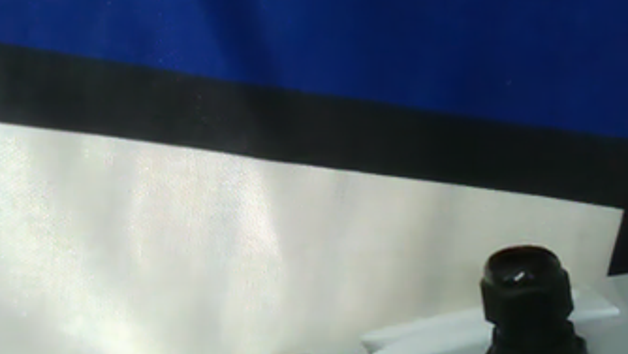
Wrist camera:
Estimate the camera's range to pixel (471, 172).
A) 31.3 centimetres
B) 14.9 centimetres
A

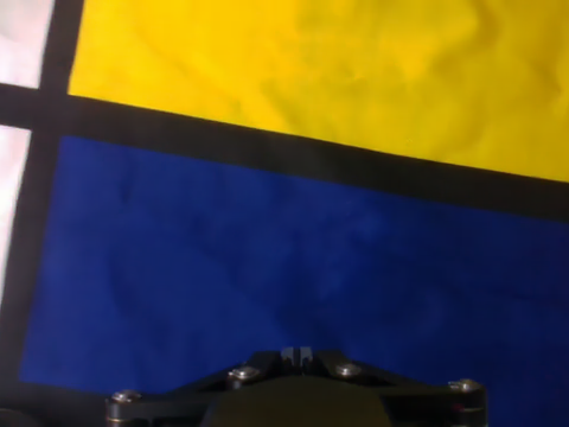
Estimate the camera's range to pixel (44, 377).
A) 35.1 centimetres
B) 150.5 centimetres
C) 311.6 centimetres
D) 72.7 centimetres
A

